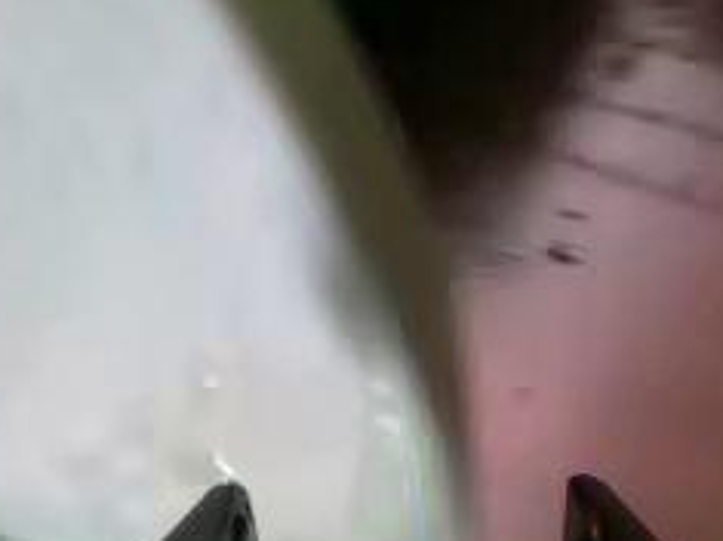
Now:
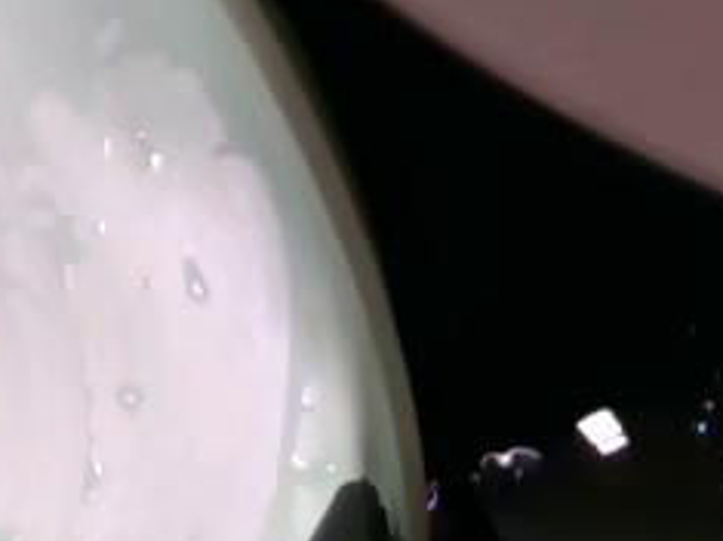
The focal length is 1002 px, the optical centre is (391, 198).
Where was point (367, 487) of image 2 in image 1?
on the gripper
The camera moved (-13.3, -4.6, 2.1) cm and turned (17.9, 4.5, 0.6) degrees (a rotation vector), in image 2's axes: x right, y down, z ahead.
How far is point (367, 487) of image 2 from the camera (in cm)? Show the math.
Same point in image 1: it moves with the camera, so can't triangulate
Estimated depth ≈ 9.0 cm
